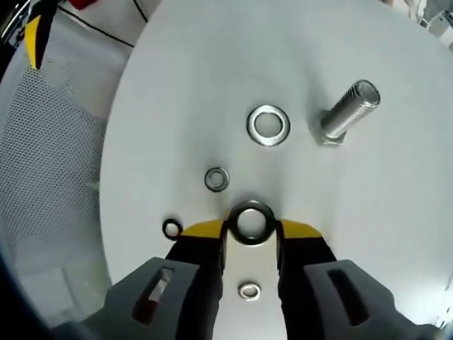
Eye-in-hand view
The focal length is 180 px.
To reach the large bolt seen at (361, 99), does the washer seen at (264, 141) need to go left or right, judging by the image?
1: right
2: left
Answer: 1
To reach the large bolt seen at (361, 99), which is stationary, would the washer seen at (264, 141) move closer to the camera or farther from the camera?
1: closer
2: farther
Answer: 1
Considering only width, is the washer seen at (264, 141) narrow enough to pass between fingers opened to 0.014 m?
1: Yes
2: No
Answer: 2
